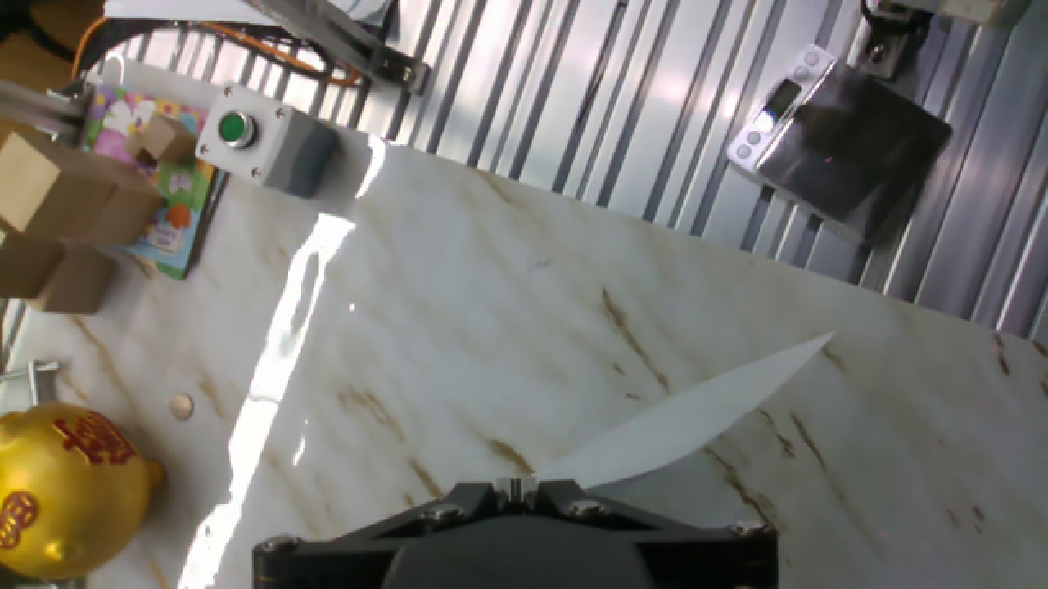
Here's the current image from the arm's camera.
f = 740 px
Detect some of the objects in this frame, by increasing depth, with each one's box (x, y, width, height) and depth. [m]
1. wooden block: [0, 134, 115, 107], 0.584 m
2. golden piggy bank: [0, 402, 164, 177], 0.590 m
3. wooden block: [0, 234, 62, 64], 0.641 m
4. wooden block: [142, 113, 56, 51], 0.669 m
5. wooden block: [26, 244, 90, 70], 0.686 m
6. small round coin: [170, 394, 23, 26], 0.691 m
7. wooden block: [124, 131, 33, 34], 0.699 m
8. colorful children's book: [85, 85, 130, 195], 0.717 m

